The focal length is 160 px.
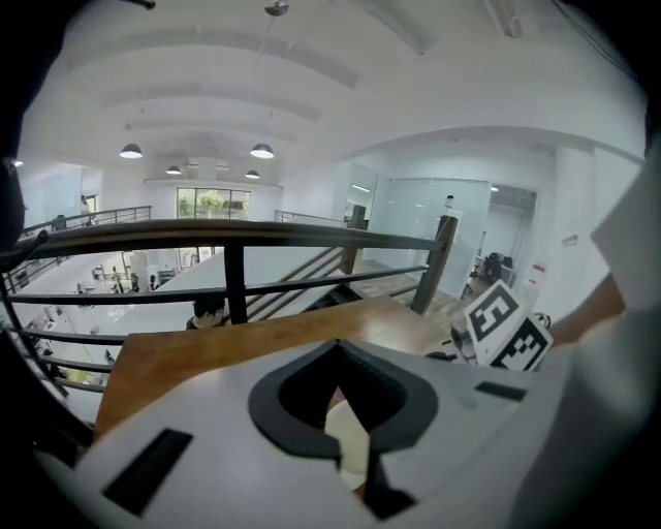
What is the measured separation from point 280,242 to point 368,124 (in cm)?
254.3

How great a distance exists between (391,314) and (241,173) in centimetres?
635.2

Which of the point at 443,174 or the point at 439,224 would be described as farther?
the point at 443,174

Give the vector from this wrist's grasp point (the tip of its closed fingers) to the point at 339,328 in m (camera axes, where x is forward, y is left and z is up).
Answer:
(0.364, -0.013, -0.150)

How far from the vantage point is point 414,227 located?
3.366m

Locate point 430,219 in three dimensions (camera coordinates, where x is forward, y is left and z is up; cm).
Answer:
(305.0, -215.1, 98.4)

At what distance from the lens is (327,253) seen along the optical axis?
2.309 m

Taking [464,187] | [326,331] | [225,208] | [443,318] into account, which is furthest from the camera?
[225,208]

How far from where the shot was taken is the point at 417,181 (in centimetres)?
315.3

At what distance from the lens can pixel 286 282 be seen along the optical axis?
0.579m

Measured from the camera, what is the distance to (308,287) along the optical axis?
0.624 metres

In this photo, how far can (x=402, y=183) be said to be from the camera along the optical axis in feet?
11.446

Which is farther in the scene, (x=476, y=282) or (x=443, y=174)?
(x=476, y=282)

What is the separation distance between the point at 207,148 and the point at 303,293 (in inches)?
205.89

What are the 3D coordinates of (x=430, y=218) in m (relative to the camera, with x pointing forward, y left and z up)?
(3.048, -2.152, 1.007)

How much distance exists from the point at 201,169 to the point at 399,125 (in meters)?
5.832

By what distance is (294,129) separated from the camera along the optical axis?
125.01 inches

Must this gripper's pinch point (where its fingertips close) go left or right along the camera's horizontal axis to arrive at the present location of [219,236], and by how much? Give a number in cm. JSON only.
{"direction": "left", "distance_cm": 31.9}

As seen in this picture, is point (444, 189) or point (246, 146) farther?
point (246, 146)

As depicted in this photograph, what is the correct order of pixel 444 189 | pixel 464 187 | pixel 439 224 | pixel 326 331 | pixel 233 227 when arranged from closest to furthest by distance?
1. pixel 233 227
2. pixel 326 331
3. pixel 439 224
4. pixel 464 187
5. pixel 444 189

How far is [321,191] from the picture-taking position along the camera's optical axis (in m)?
3.317

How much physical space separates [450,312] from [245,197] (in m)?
6.751

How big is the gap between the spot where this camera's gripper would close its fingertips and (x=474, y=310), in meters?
0.164

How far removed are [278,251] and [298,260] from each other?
323 mm

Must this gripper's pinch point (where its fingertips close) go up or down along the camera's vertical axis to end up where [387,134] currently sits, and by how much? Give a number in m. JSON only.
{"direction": "up", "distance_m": 1.747}

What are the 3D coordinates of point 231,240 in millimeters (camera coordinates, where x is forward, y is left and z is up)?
(395, 286, 68)

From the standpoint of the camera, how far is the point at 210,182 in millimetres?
4230
